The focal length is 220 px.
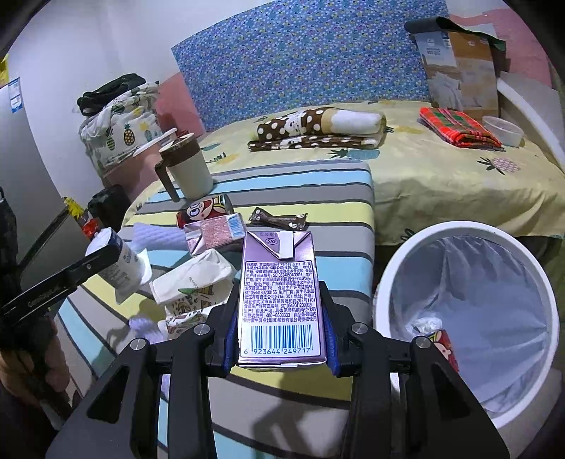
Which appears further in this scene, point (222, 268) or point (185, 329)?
point (222, 268)

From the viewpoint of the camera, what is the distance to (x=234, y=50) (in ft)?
3.41

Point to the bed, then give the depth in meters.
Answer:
(459,177), 0.387 meters

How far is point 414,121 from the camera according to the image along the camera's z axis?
731 mm

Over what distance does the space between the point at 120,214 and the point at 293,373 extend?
1283 millimetres

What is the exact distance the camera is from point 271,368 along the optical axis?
7.9cm

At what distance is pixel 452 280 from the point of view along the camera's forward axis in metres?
0.23

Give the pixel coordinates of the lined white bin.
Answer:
[470, 318]

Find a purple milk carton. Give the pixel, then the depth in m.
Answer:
(279, 297), 0.096 m

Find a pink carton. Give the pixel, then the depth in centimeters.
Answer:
(215, 235), 23.4 centimeters

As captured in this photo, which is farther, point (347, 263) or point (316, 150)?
point (316, 150)

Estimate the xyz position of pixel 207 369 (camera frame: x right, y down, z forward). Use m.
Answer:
(-0.024, 0.048, 0.064)

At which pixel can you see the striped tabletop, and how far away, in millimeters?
(318, 198), 332 millimeters

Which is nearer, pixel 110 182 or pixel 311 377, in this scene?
pixel 311 377

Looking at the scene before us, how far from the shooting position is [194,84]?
49.38 inches

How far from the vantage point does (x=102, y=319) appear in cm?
24.7

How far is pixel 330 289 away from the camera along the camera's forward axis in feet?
0.68

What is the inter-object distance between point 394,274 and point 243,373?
16.8 cm

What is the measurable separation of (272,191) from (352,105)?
108.4 centimetres

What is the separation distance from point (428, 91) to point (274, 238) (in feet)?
5.01

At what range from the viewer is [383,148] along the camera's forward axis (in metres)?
0.58

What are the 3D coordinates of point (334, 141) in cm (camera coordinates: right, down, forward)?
(19.5, -31.1, 66.1)
